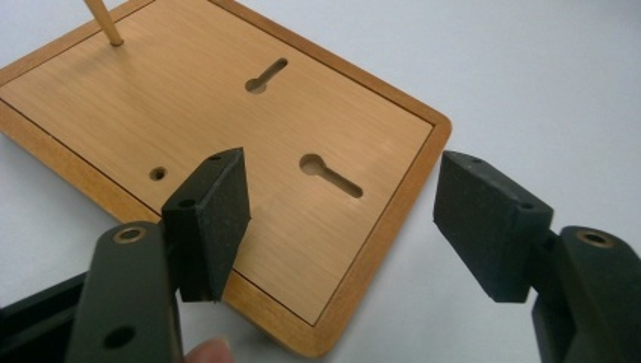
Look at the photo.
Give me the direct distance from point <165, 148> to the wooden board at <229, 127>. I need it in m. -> Around 0.027 m, point to point.
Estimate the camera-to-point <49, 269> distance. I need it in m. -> I'd say 0.118 m.
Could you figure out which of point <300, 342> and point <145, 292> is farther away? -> Point <300, 342> sits farther back.
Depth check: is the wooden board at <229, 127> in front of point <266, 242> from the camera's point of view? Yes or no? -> No
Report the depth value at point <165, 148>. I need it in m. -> Roughly 0.133 m from the viewpoint.
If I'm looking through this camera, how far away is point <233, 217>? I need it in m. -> Depth: 0.091 m.
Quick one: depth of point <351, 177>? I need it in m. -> It's about 0.137 m away.
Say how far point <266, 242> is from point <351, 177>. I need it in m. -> The distance is about 0.044 m.
